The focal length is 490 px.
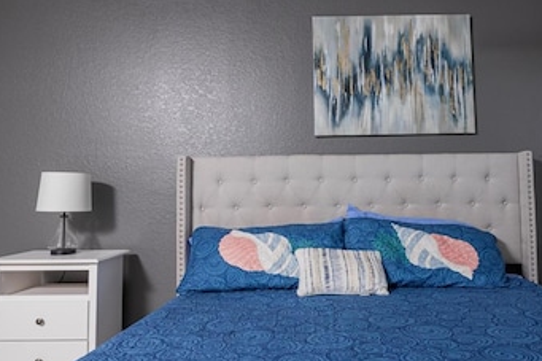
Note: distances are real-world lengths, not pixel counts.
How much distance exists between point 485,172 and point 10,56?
114 inches

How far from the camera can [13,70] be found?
3.15 metres

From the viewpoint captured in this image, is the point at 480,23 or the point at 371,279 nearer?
the point at 371,279

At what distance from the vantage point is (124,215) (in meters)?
3.05

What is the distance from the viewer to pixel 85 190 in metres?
2.80

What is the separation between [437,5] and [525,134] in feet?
3.11

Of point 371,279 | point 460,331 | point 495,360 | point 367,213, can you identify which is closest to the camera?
point 495,360

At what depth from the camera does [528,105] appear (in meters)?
2.80

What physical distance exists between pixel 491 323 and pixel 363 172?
4.47 feet

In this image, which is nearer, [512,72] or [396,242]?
[396,242]

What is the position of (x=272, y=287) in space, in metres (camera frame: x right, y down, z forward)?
(0.02, 0.48, 2.29)

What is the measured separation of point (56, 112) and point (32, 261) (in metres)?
0.95

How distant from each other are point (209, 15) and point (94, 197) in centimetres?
128

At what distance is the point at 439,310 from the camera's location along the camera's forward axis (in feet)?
5.73

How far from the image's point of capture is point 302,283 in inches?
85.1

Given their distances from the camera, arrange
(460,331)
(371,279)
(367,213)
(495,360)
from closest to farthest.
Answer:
(495,360) < (460,331) < (371,279) < (367,213)

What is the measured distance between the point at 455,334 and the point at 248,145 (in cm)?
180

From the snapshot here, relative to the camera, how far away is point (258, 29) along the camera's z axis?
9.78 ft

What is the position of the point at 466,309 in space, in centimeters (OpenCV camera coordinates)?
(72, 47, 175)

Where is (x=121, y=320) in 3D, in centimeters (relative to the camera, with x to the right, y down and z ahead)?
(-83, 79, 298)

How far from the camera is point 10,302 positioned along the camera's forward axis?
8.52 ft

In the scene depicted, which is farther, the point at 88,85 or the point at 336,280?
the point at 88,85

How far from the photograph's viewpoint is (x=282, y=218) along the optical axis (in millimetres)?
2849
